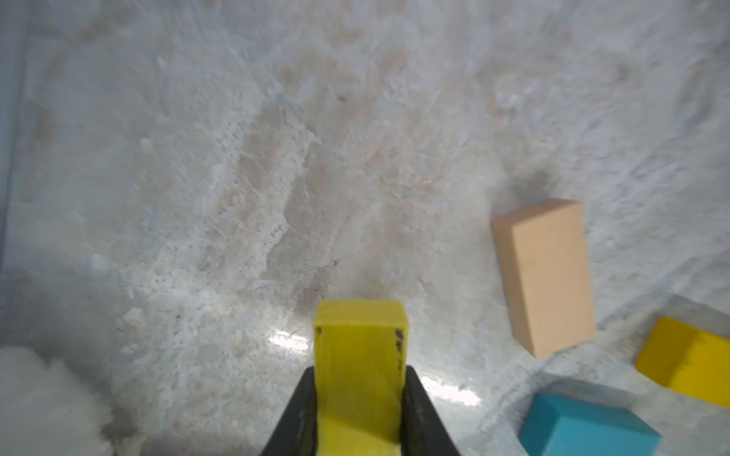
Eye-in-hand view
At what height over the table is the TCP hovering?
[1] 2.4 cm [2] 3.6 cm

1

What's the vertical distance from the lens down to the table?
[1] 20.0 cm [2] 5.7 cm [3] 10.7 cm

3

